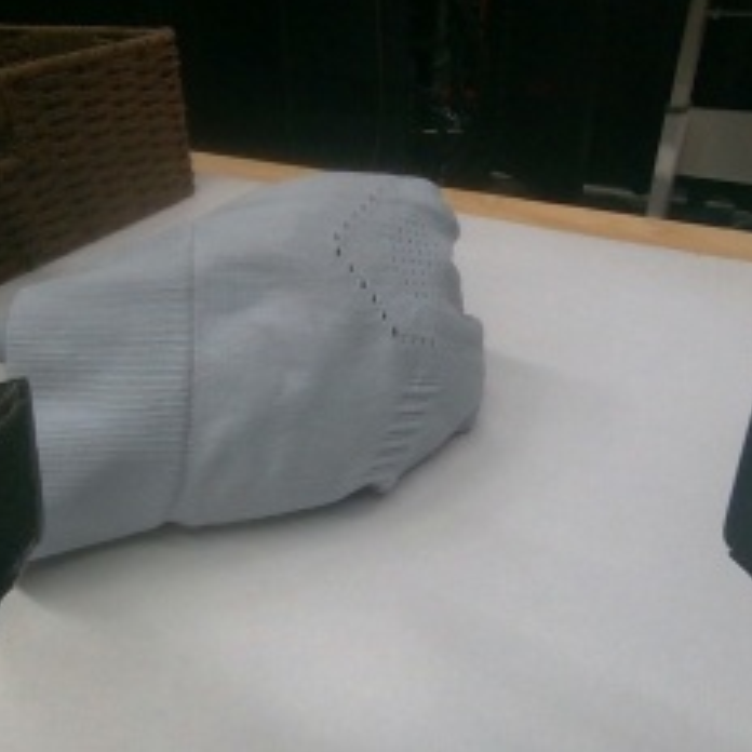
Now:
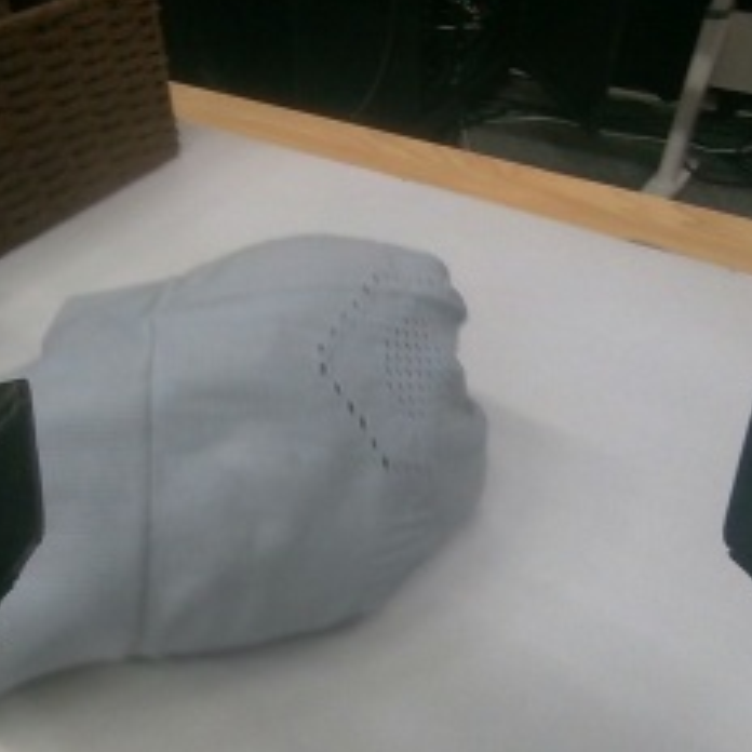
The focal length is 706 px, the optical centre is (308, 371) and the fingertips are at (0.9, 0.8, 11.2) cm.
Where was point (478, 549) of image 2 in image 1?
[479, 452]
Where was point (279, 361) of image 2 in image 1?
[301, 243]
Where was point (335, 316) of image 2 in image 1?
[347, 214]
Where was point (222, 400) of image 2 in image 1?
[253, 270]
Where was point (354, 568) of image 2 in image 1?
[370, 430]
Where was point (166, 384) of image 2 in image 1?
[206, 257]
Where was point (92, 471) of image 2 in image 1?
[142, 326]
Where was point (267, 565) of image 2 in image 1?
[294, 412]
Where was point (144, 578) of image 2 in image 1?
[186, 418]
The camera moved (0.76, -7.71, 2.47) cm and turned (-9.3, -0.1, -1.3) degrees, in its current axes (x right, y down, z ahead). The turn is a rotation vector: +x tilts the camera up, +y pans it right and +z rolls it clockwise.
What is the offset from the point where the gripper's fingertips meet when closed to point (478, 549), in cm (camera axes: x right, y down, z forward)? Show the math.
Match in image 1: (479, 452)
Lens distortion: small
Corrected for the turn = (479, 452) rotated by (9.3, 0.1, 1.3) degrees = (479, 341)
Disparity in y = 341 - 549 = -208 px
Pixels from centre = 341 - 371 = -30 px
Depth = (focal length * move down - pixels from centre * move ahead) / disparity = (706 * (-7.71) - (-30) * 2.47) / (-208) = (-5443.26 - (-74.1)) / (-208) = -5369.16 / (-208) = 25.8 cm
Right of the camera = (x - centre x) * depth / focal length = (478 - 308) * 25.8 / 706 = 6.2 cm
Down from the camera = (y - centre y) * depth / focal length = (549 - 371) * 25.8 / 706 = 6.5 cm
From the fingertips = (right, down, depth) - fingertips = (6.2, 6.5, 25.8) - (0.9, 0.8, 11.2) = (5.3, 5.7, 14.6) cm
Would closing now pinch that exact spot? no
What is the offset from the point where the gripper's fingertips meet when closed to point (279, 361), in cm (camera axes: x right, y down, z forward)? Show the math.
Match in image 1: (301, 243)
Lens distortion: small
Corrected for the turn = (301, 243) rotated by (9.3, 0.1, 1.3) degrees = (306, 120)
Disparity in y = 120 - 361 = -241 px
Pixels from centre = 120 - 371 = -251 px
Depth = (focal length * move down - pixels from centre * move ahead) / disparity = (706 * (-7.71) - (-251) * 2.47) / (-241) = (-5443.26 - (-619.97)) / (-241) = -4823.29 / (-241) = 20.0 cm
Right of the camera = (x - centre x) * depth / focal length = (279 - 308) * 20.0 / 706 = -0.8 cm
Down from the camera = (y - centre y) * depth / focal length = (361 - 371) * 20.0 / 706 = -0.3 cm
From the fingertips = (right, down, depth) - fingertips = (-0.8, -0.3, 20.0) - (0.9, 0.8, 11.2) = (-1.7, -1.1, 8.8) cm
Would closing now pinch that exact spot? no
